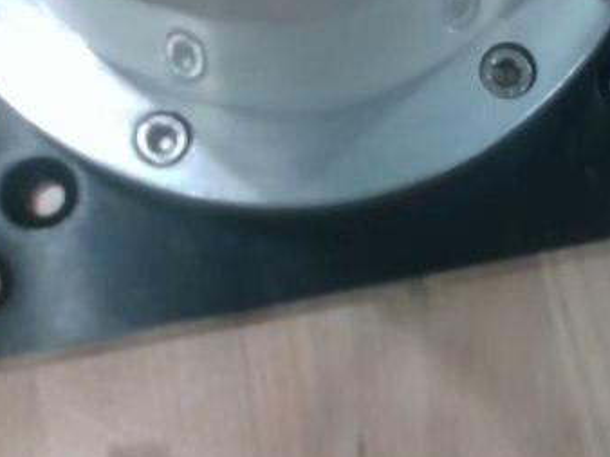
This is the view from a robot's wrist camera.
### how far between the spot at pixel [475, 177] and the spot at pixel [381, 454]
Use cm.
4.6

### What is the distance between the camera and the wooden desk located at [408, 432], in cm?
17.4

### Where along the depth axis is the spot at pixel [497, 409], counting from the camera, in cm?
17.4

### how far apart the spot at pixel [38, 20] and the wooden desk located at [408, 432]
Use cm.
8.6

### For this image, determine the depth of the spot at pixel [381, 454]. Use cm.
17.4

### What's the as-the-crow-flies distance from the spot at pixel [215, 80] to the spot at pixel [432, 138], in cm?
3.3

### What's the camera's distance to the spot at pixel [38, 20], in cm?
17.2

